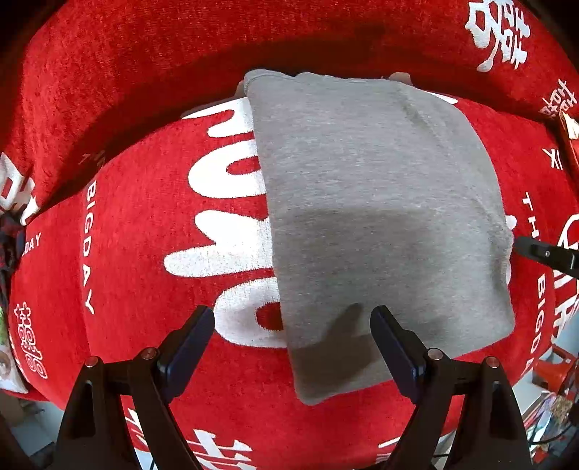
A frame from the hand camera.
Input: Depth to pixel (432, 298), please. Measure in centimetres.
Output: 12.6
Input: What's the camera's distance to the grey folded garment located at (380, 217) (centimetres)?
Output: 13.4
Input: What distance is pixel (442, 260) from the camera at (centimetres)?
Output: 12.9
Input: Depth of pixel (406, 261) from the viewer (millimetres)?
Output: 130
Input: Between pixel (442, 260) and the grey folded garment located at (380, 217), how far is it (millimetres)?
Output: 56
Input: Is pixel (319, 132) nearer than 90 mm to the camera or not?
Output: no
